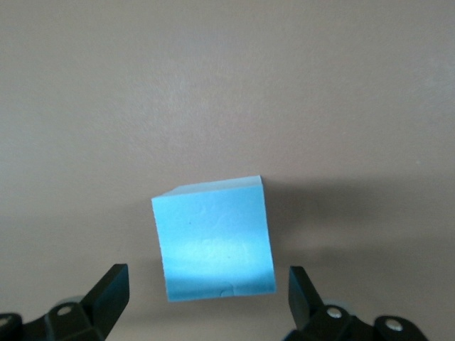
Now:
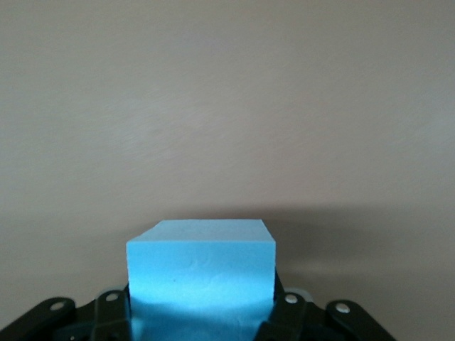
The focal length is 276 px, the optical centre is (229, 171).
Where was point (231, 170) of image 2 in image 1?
[266, 107]
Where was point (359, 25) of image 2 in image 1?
out of view
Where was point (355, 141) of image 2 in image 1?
[378, 68]
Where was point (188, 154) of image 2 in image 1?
[227, 97]
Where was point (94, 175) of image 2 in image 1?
[149, 125]
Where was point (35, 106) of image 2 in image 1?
[91, 71]
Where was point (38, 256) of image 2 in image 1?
[111, 198]
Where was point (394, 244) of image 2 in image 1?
[421, 159]
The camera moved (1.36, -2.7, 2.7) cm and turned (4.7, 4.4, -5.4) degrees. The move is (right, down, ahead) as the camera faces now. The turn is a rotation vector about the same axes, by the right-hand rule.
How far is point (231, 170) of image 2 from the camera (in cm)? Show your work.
Match in image 1: (266, 107)
Lens distortion: small
Without the rotation = (266, 107) rotated by (-4.7, -4.4, 5.4) degrees = (249, 134)
Shift in y = 134 − 170 = -36 px
Pixels from centre = 134 − 171 = -37 px
Depth = (focal length × move down − pixels from centre × move ahead) ÷ shift = (276 × (-2.7) − (-37) × 2.7) ÷ (-36) = (-745.2 − (-99.9)) ÷ (-36) = -645.3 ÷ (-36) = 17.9 cm
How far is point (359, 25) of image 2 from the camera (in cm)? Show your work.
Match in image 1: out of view, so can't triangulate
Depth by eye ≈ 17.6 cm
